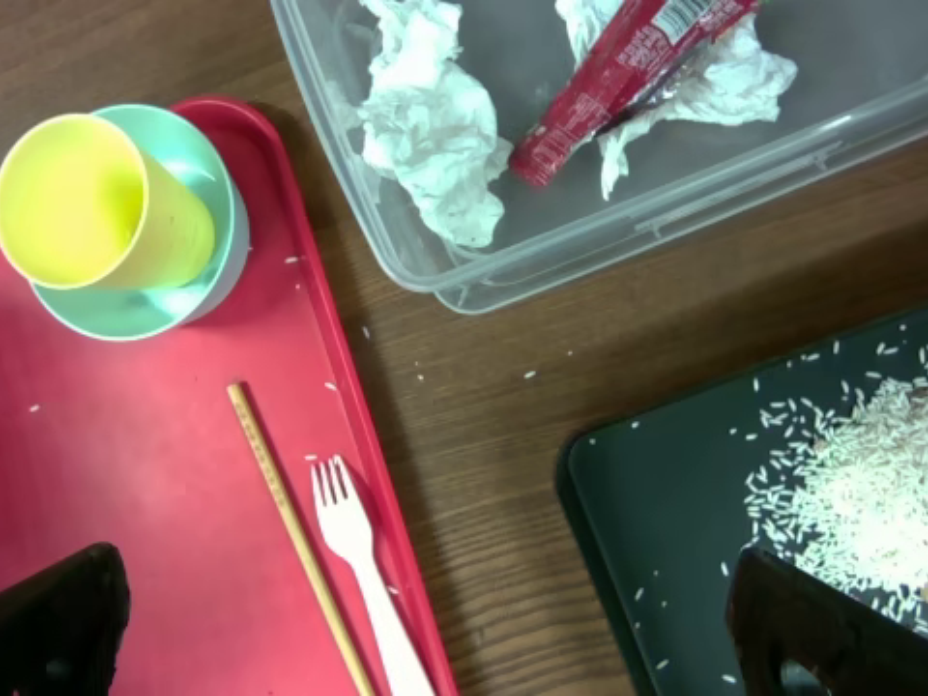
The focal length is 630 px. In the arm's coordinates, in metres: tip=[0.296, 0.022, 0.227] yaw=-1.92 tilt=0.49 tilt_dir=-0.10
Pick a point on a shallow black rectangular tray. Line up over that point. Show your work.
Shallow black rectangular tray: pixel (664, 482)
Spot straight below the gripper: (486, 435)
Error right in the image ~ 0.089 m
Error up in the image ~ -0.021 m
Image right, in the arm's axes = (cos(yaw), sin(yaw)) = (cos(-1.92), sin(-1.92)) = (-0.342, -0.940)
Image up, in the arm's axes = (-sin(yaw), cos(yaw)) = (0.940, -0.342)
Move = error right * image right + error up * image up = 0.089 * (-0.342, -0.940) + (-0.021) * (0.940, -0.342) = (-0.050, -0.076) m
Target = tip + move = (0.296, 0.022) + (-0.050, -0.076) = (0.246, -0.054) m
Length of the move = sqrt((-0.050)**2 + (-0.076)**2) = 0.091 m
Lined up before the move (within 0.02 m)? 0.091 >= 0.02, so no
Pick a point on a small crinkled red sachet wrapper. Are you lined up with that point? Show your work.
Small crinkled red sachet wrapper: pixel (627, 78)
Spot straight below the gripper: (486, 435)
Error right in the image ~ 0.066 m
Error up in the image ~ 0.170 m
Image right, in the arm's axes = (cos(yaw), sin(yaw)) = (cos(-1.92), sin(-1.92)) = (-0.342, -0.940)
Image up, in the arm's axes = (-sin(yaw), cos(yaw)) = (0.940, -0.342)
Move = error right * image right + error up * image up = 0.066 * (-0.342, -0.940) + 0.170 * (0.940, -0.342) = (0.137, -0.120) m
Target = tip + move = (0.296, 0.022) + (0.137, -0.120) = (0.433, -0.098) m
Length of the move = sqrt(0.137**2 + (-0.120)**2) = 0.182 m
Lined up (within 0.02 m)? 0.182 >= 0.02, so no
